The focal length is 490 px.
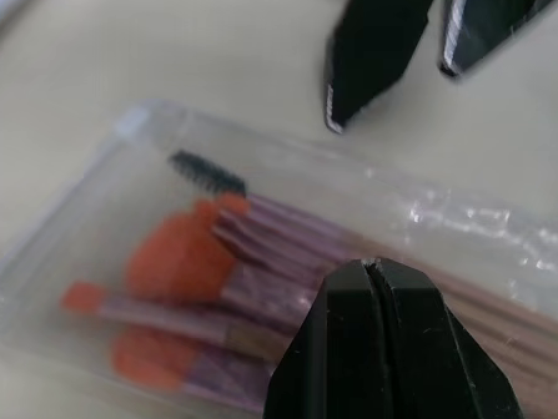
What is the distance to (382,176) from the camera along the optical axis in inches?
6.21

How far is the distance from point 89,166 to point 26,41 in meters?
0.065

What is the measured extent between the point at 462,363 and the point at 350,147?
11.2 cm

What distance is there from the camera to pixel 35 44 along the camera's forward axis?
0.191 metres

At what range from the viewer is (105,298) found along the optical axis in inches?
4.72

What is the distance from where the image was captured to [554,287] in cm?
13.3

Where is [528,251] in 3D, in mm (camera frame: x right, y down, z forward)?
(76, 12, 141)

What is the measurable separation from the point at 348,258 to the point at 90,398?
7.0 cm

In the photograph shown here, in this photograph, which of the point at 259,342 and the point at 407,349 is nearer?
the point at 407,349

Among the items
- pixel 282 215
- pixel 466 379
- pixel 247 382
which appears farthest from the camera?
pixel 282 215

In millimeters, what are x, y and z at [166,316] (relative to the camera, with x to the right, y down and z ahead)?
(-26, 24, 113)

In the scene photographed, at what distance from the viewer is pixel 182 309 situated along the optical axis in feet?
0.376

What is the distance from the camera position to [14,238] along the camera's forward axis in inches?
5.37

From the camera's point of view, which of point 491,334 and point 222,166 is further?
point 222,166

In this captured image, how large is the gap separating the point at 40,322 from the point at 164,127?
0.075 m

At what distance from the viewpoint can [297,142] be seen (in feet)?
0.546

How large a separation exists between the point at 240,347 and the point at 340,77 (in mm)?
98

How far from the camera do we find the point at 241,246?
0.413ft

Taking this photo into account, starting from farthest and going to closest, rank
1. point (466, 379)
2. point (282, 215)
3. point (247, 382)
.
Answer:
1. point (282, 215)
2. point (247, 382)
3. point (466, 379)

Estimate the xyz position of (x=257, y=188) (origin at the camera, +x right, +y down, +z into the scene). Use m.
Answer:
(-0.006, -0.006, 0.152)

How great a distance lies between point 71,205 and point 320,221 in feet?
0.234

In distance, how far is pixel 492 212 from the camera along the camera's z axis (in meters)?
0.150

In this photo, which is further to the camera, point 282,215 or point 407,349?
point 282,215
